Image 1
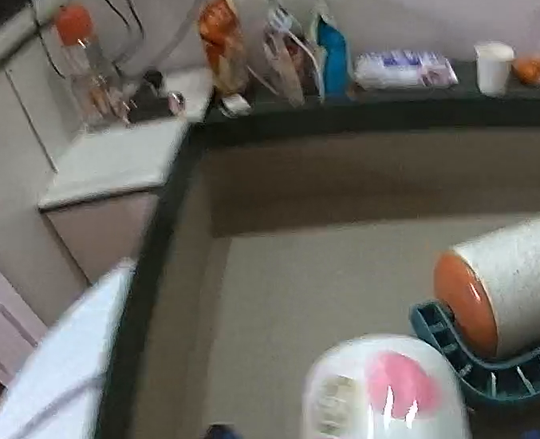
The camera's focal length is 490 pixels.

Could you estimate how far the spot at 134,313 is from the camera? around 15.0 centimeters
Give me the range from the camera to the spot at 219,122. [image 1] around 21.2 centimeters
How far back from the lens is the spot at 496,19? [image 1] around 88.2 centimeters
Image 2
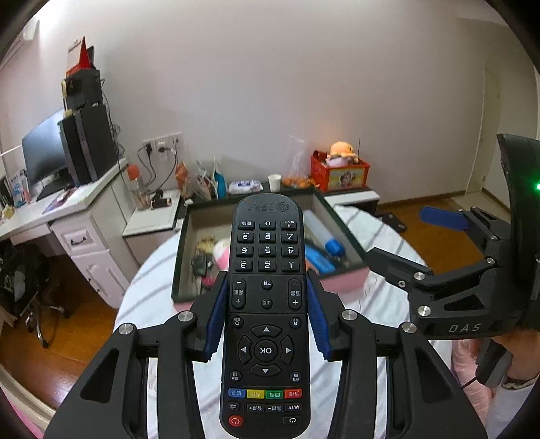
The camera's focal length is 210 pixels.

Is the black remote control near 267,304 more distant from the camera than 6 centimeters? yes
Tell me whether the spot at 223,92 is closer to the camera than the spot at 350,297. no
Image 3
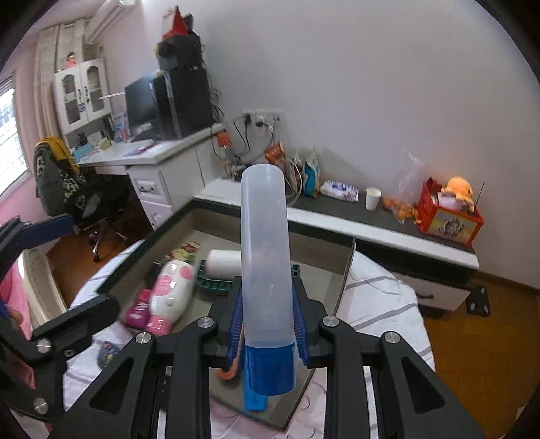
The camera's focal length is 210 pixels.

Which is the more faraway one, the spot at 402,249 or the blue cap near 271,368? the spot at 402,249
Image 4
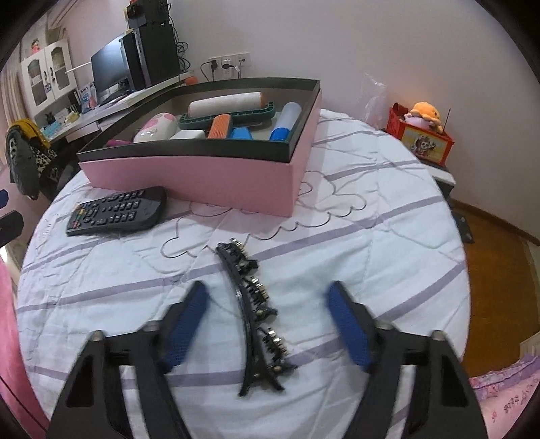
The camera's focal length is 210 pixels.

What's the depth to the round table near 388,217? around 14.2 centimeters
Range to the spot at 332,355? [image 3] around 6.3 centimeters
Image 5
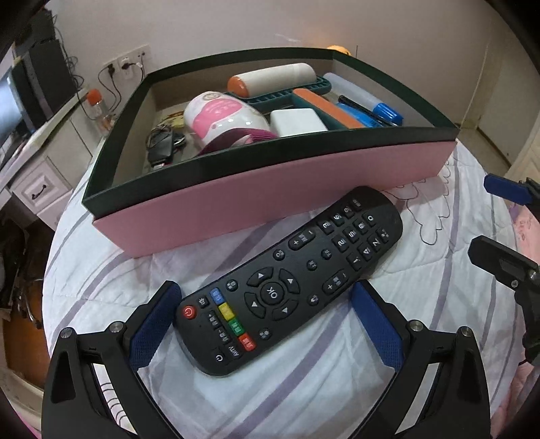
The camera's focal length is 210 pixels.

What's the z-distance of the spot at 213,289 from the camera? around 9.7 centimeters
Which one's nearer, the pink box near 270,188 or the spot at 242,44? the pink box near 270,188
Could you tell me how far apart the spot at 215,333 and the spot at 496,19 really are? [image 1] around 95.7 centimeters
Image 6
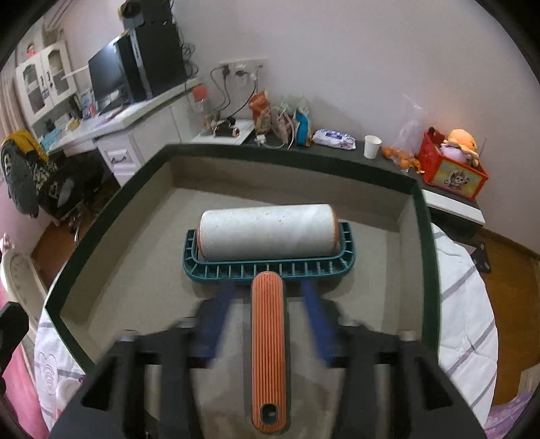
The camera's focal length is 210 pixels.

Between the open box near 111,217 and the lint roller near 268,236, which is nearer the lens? the lint roller
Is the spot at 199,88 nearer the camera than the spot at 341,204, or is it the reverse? the spot at 341,204
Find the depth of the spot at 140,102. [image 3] around 104.0 centimeters
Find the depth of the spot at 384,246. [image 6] around 16.9 centimeters
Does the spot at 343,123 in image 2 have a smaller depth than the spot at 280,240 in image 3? no
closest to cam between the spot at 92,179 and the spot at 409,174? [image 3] the spot at 409,174
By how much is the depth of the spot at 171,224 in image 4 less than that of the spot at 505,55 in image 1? 66.1 centimeters
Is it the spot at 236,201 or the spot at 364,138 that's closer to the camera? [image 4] the spot at 236,201
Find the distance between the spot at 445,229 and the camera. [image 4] around 12.9 centimeters
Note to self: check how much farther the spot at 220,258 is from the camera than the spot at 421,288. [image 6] around 4.5 centimeters
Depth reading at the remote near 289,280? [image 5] around 9.7 centimeters
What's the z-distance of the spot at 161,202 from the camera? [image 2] around 103.1 centimeters
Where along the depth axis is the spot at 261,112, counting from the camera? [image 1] around 21.0 centimeters
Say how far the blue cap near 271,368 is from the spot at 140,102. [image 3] around 161.4 centimeters
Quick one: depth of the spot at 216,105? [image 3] around 104.6 centimeters
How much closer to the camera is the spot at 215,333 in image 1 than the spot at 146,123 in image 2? 74.0 centimeters
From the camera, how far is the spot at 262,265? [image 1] around 21.6 centimeters
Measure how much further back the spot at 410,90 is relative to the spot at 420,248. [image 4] around 53.7 centimeters
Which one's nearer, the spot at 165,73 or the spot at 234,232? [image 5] the spot at 234,232
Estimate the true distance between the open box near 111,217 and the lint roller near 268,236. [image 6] around 15.8 centimeters
